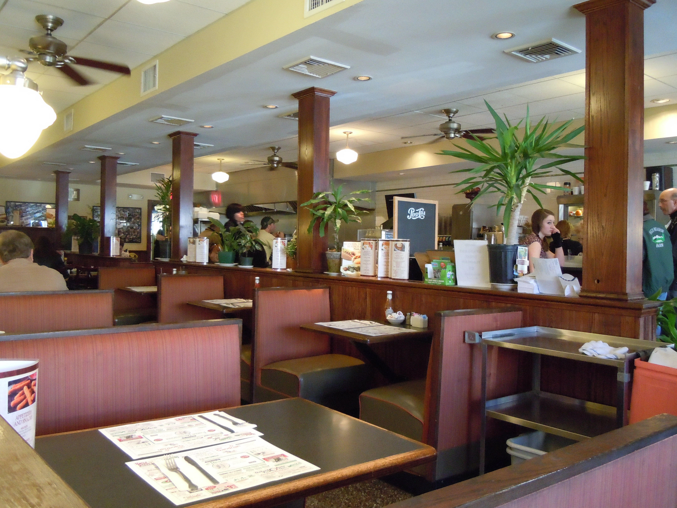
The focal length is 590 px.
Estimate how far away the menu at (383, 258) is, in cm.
420.6
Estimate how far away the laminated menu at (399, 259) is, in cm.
405.8
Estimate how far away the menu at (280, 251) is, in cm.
497.0
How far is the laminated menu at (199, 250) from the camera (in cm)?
651.6
